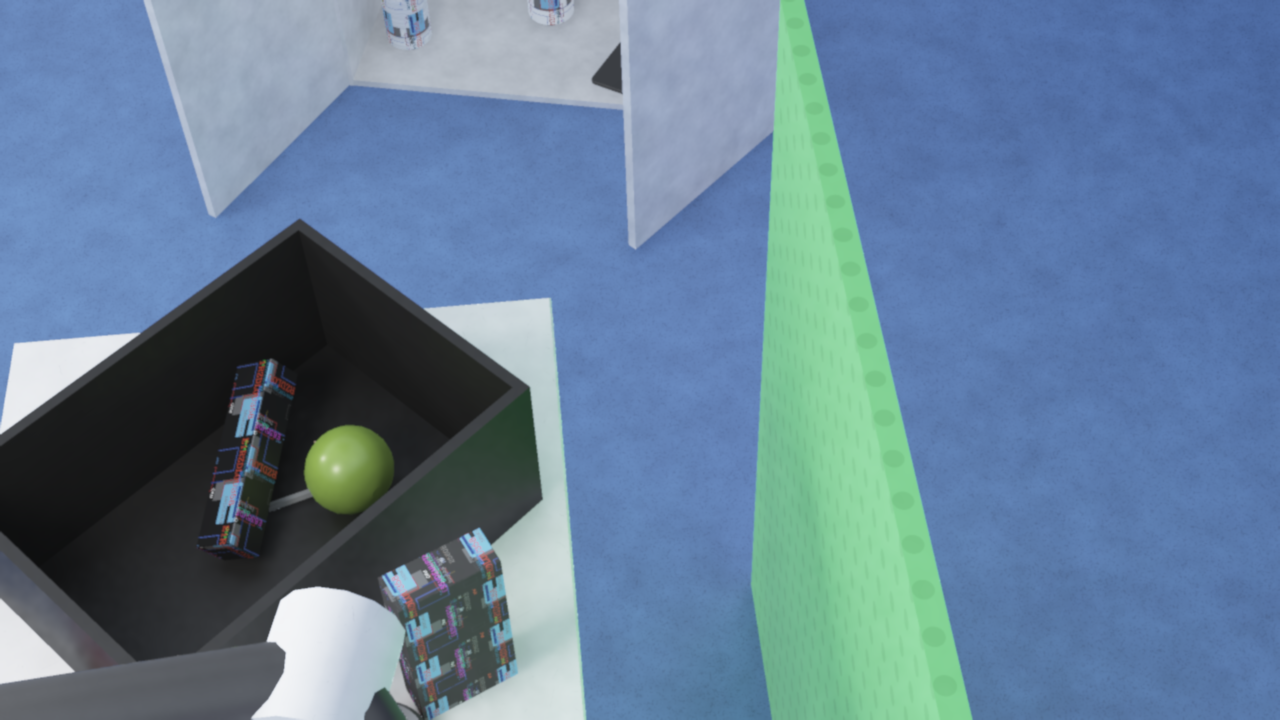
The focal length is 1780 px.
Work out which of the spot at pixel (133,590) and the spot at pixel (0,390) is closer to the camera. the spot at pixel (133,590)
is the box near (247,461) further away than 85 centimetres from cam yes
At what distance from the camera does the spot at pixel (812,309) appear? approximately 152 centimetres
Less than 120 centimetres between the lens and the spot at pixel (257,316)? no
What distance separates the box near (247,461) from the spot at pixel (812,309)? approximately 52 centimetres
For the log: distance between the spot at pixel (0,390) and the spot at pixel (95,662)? approximately 120 centimetres
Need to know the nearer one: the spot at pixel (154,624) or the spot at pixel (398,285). the spot at pixel (154,624)
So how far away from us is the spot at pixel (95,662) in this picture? approximately 143 centimetres
